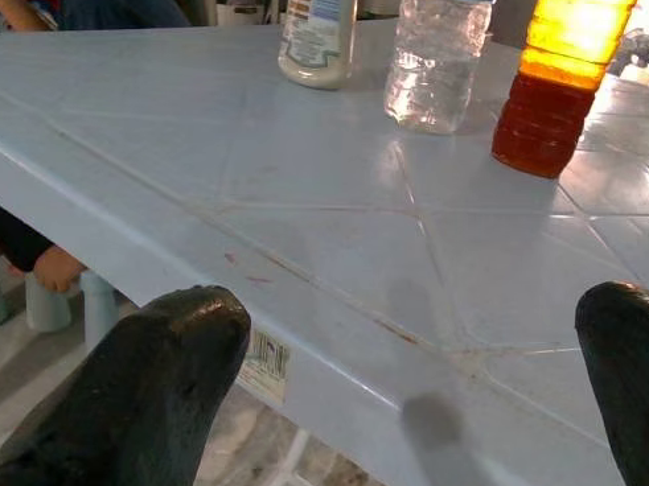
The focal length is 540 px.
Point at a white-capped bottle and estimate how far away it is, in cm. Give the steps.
Pixel: (316, 48)
Endpoints: (287, 17), (354, 27)
Apparent span = √((354 - 287)² + (27 - 17)²) = 68 px
Real span ≈ 5.4 cm
Distance = focal length × real span / apparent span = 540 × 5.4 / 68 = 42.9 cm
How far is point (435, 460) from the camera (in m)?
0.162
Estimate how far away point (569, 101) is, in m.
0.347
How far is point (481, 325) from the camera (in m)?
0.211
